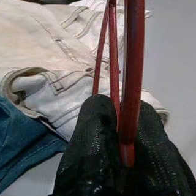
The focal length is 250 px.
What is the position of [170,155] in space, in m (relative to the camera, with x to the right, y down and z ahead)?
(0.019, 0.015, 0.064)

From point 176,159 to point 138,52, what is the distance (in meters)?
0.030

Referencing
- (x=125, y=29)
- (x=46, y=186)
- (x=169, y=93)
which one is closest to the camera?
(x=125, y=29)

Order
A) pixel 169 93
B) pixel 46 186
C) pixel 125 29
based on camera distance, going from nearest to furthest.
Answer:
1. pixel 125 29
2. pixel 46 186
3. pixel 169 93

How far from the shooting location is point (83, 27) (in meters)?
0.420

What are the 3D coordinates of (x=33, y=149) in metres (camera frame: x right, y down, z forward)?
(-0.057, 0.045, 0.219)

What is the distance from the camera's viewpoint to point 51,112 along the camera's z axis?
8.33 inches

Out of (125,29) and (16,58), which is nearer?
(125,29)

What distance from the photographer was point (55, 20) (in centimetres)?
41.5

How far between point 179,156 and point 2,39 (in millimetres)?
279

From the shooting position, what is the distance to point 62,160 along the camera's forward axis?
69 millimetres

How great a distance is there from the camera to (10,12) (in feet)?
1.162

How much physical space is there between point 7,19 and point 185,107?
257mm

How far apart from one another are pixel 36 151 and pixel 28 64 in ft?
0.300

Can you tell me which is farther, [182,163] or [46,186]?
[46,186]

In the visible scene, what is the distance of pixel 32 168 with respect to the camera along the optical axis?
0.732 ft

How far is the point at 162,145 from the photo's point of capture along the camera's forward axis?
0.215ft

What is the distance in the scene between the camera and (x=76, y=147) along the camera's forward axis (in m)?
0.067

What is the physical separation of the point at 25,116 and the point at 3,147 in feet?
0.097

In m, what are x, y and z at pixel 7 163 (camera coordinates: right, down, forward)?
(-0.074, 0.053, 0.203)

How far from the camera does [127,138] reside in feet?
0.212

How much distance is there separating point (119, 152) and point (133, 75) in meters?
0.021

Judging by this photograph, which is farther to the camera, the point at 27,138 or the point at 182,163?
the point at 27,138
